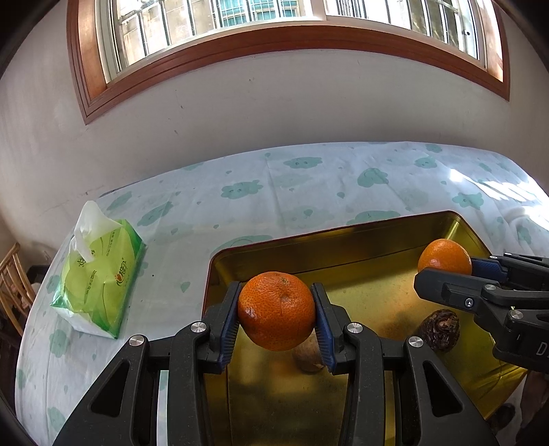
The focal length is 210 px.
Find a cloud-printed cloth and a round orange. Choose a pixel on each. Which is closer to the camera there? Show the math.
Cloud-printed cloth: at (309, 182), depth: about 30.7 cm
Round orange: at (276, 310), depth: about 8.9 cm
Compare the depths: 8.9 < 30.7
Answer: round orange
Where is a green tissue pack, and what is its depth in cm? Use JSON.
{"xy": [100, 281], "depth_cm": 15.2}
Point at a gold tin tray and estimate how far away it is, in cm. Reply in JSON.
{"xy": [343, 250], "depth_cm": 17.8}
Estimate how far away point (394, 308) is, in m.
0.151
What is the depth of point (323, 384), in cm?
11.8
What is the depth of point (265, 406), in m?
0.111
